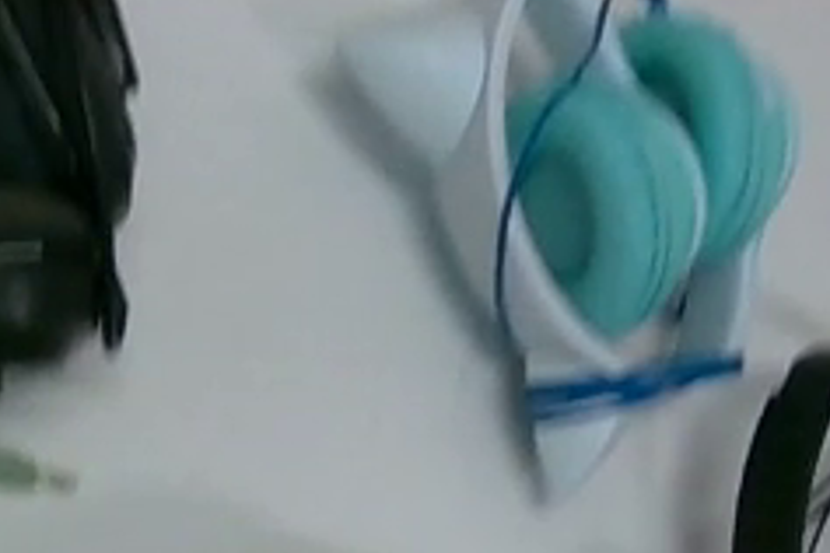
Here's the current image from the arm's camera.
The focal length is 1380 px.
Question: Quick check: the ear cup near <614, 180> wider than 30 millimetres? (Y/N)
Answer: Y

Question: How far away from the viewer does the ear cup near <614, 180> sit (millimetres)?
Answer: Its depth is about 425 millimetres.

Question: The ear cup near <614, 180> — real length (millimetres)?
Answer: 80 millimetres.

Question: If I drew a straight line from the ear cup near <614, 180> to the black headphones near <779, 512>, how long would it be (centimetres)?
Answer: ~13.9 centimetres

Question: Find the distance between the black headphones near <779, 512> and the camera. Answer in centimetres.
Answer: Its depth is about 48.6 centimetres.

